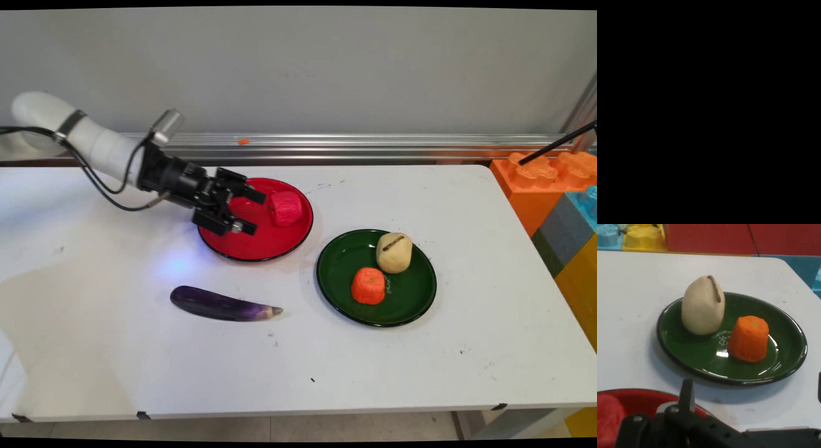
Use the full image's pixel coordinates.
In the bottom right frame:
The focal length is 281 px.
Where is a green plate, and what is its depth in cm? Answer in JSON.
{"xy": [786, 341], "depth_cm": 44.5}
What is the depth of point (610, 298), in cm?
51.1
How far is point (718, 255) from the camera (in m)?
0.99
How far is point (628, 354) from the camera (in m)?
0.40
